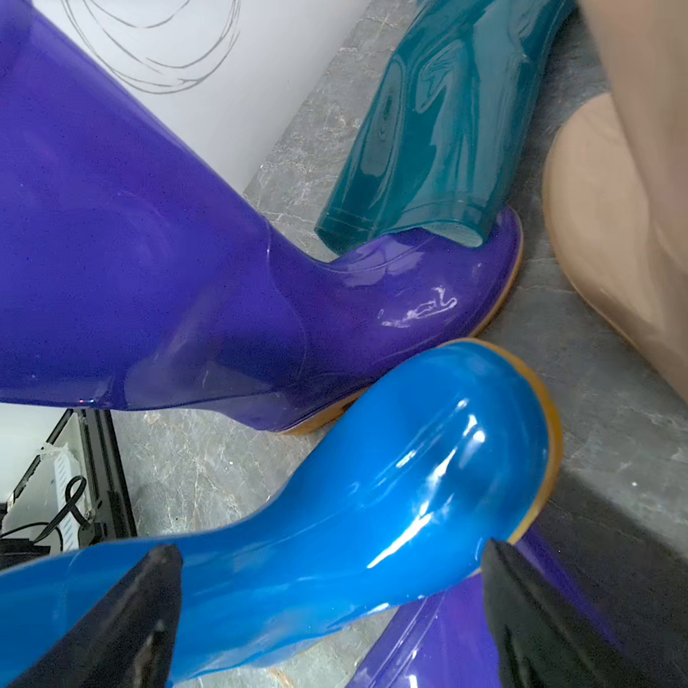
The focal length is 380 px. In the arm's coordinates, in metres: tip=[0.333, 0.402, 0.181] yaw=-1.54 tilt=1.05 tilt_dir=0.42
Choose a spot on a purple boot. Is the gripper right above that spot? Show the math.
Purple boot: at (31, 259)
Where the gripper would land: (420, 559)
Offset right in the picture ≈ -0.093 m
Offset up in the picture ≈ 0.089 m
Picture right, in the arm's axes = (cos(yaw), sin(yaw)) = (cos(-1.54), sin(-1.54)) = (0.031, -1.000)
Picture up, in the arm's axes = (-sin(yaw), cos(yaw)) = (1.000, 0.031)
Move = offset right × picture right + offset up × picture up = -0.093 × (0.031, -1.000) + 0.089 × (1.000, 0.031) = (0.086, 0.096) m
Target = tip + move = (0.333, 0.402) + (0.086, 0.096) = (0.419, 0.498) m
Distance to move = √(0.086² + 0.096²) = 0.129 m
Lined up (within 0.02 m)? 0.129 ≥ 0.02, so no
